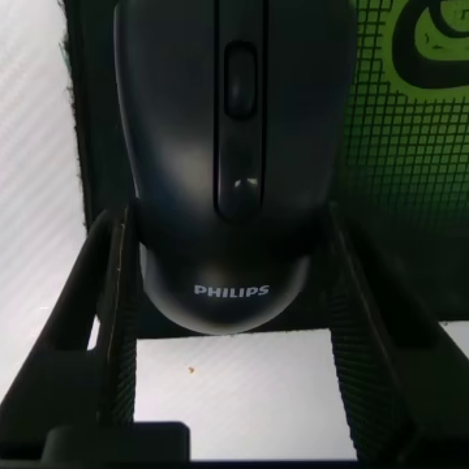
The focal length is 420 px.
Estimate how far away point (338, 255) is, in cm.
9.8
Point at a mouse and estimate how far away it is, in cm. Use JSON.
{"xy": [236, 65], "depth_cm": 9.2}
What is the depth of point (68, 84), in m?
0.136
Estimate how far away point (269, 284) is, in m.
0.111
